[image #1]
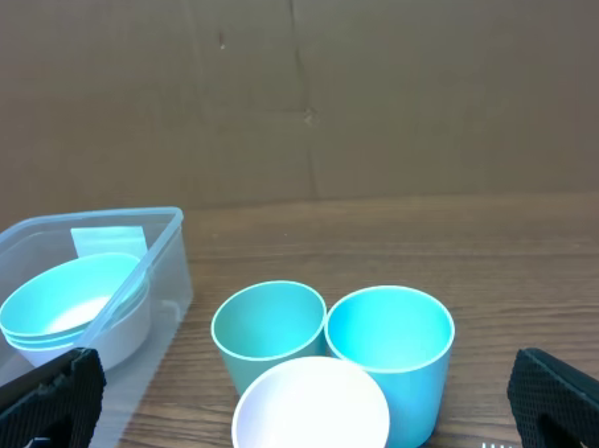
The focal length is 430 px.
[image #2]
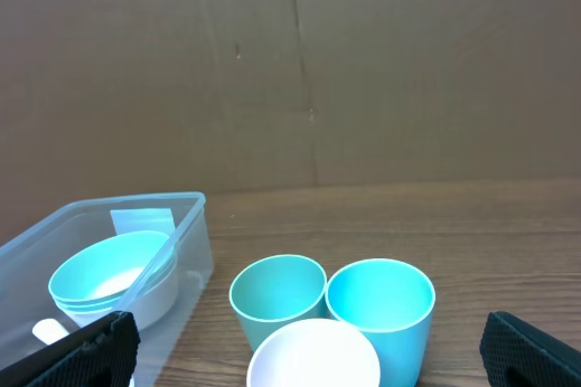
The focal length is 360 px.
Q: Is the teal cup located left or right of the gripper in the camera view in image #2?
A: right
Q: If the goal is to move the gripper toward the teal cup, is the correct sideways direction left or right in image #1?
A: right
